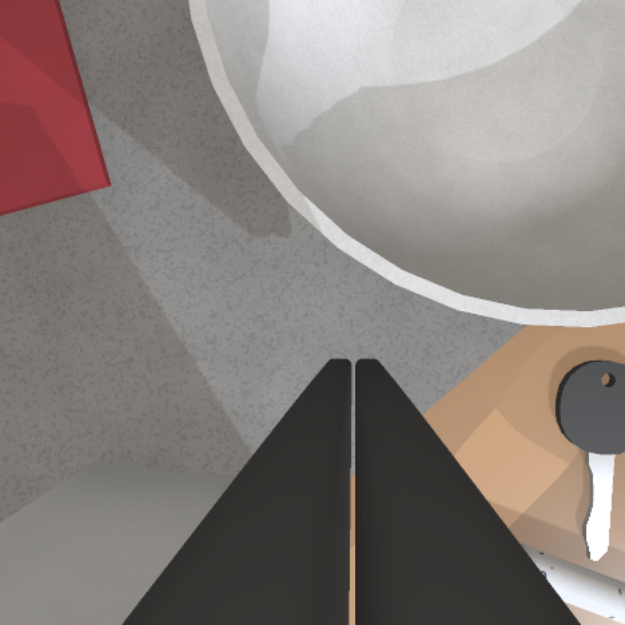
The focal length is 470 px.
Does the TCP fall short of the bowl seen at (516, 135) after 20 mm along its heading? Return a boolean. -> true
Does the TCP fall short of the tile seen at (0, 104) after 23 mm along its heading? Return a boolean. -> true
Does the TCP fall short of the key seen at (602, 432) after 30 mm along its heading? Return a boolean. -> false
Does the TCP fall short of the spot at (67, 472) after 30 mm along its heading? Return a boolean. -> false
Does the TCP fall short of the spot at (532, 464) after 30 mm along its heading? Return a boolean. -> false
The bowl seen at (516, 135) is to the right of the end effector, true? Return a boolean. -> true
